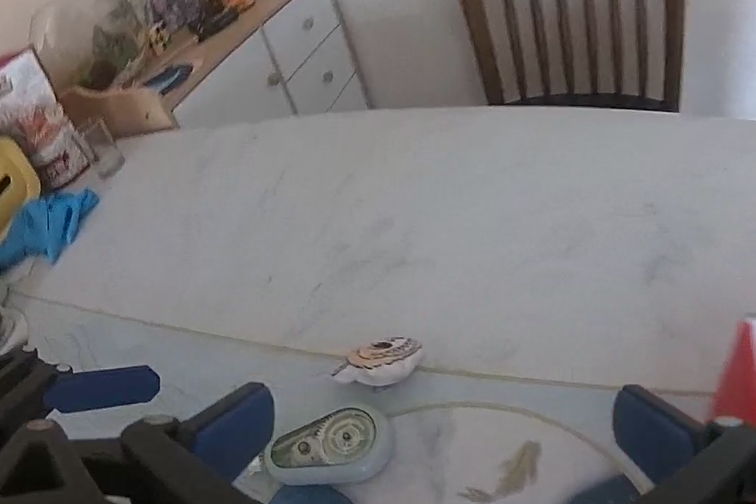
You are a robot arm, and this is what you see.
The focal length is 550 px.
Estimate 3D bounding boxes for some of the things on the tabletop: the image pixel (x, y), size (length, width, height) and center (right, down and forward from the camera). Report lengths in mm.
white seashell: [391, 361], [56, 26, 40], [2, 76, 330] mm

